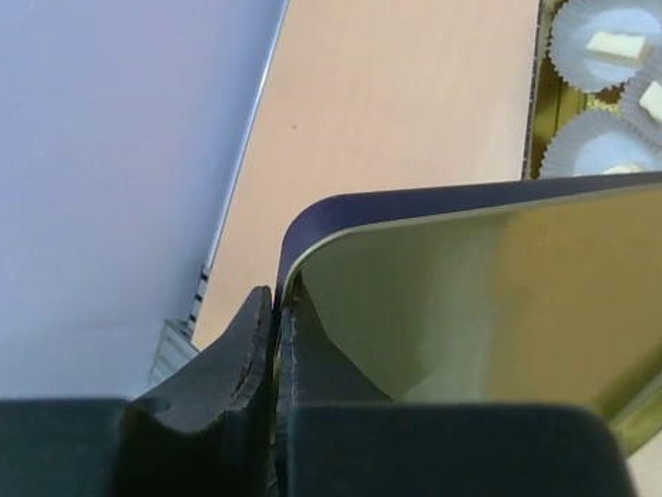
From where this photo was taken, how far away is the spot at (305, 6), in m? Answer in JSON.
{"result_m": 0.616}
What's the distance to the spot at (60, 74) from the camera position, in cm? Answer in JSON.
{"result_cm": 54.1}
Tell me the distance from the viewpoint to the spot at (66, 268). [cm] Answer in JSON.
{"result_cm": 62.0}
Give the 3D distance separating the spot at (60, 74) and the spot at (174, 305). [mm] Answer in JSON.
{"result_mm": 327}
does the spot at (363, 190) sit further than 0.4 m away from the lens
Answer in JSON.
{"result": true}
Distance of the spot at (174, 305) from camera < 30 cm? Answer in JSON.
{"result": false}
